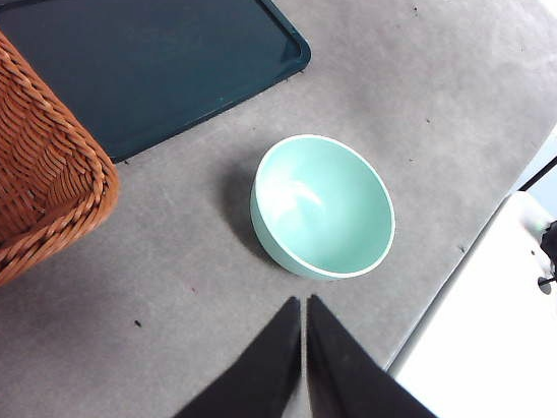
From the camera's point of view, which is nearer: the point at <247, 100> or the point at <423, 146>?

the point at <247, 100>

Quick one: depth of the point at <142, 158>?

around 0.368m

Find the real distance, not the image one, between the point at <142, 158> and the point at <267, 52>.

around 0.186m

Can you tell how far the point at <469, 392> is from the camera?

around 0.397m

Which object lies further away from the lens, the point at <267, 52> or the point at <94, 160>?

the point at <267, 52>

